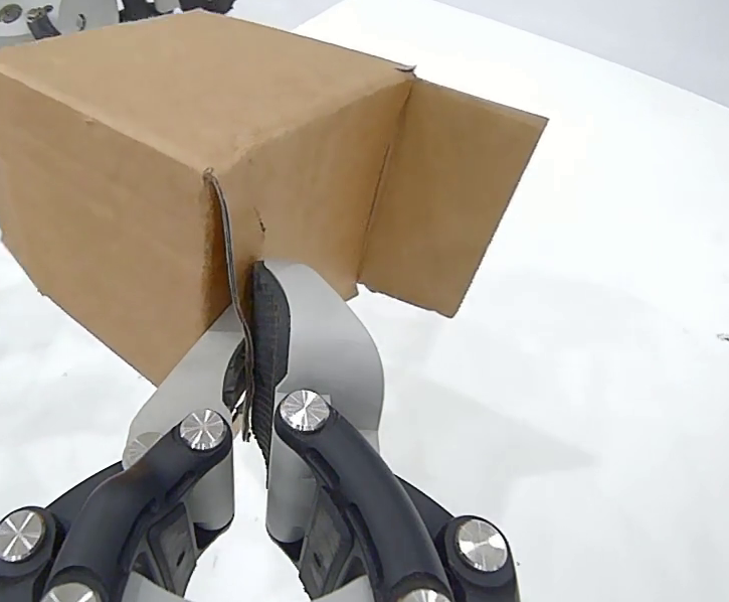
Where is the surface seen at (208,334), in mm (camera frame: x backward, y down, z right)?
(-104, 7, -35)

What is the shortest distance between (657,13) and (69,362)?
6.302 feet

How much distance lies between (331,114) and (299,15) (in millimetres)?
2376

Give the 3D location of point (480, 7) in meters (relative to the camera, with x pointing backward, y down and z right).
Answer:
(-1.846, -1.113, 0.433)

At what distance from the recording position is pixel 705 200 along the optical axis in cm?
31.8

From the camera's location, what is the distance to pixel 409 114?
0.481ft

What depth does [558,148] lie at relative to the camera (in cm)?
37.2

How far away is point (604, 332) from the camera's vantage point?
28.6 cm

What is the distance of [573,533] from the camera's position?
0.235 m

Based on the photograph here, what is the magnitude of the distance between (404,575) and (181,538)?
0.037 metres

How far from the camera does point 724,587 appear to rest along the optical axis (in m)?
0.212

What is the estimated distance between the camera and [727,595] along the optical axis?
0.210 metres

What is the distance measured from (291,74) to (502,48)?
1.328 feet

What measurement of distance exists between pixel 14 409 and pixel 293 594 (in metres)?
0.273

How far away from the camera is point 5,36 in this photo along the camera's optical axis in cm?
18.3

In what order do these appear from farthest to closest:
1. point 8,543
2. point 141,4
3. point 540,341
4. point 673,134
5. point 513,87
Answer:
point 513,87 → point 673,134 → point 540,341 → point 141,4 → point 8,543

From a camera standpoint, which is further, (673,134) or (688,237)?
(673,134)

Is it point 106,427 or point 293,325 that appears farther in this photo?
point 106,427

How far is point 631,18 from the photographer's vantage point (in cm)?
158.4

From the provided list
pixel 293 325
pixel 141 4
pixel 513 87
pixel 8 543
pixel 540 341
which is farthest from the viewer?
pixel 513 87

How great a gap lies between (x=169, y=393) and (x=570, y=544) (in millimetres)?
213

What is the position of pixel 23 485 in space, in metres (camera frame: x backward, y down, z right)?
(-0.305, 0.132, -0.240)

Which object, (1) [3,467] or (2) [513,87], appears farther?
(2) [513,87]
